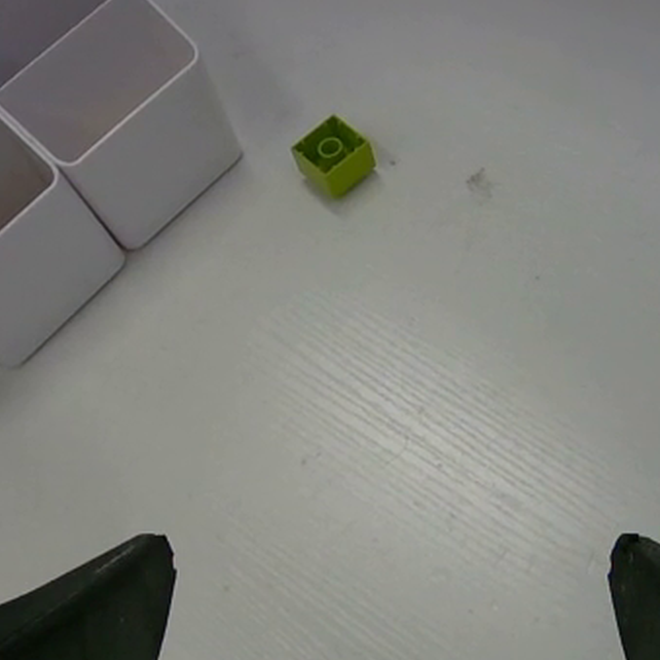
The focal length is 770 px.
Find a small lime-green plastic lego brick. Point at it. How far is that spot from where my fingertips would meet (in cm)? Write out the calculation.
Where the fingertips would meet: pixel (386, 552), depth ≈ 14.9 cm
Small lime-green plastic lego brick: pixel (335, 154), depth ≈ 40.6 cm
Ahead = object depth - fingertip depth = 40.6 - 14.9 = 25.7 cm
Right of the fingertips ≈ -2.7 cm
Down from the fingertips ≈ -17.5 cm
Straight-line distance = √(ahead² + right² + down²) = √(25.7² + (-2.7)² + (-17.5)²) = 31.2 cm
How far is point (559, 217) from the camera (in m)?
0.391
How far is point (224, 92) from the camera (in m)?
0.471
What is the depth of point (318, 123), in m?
0.446
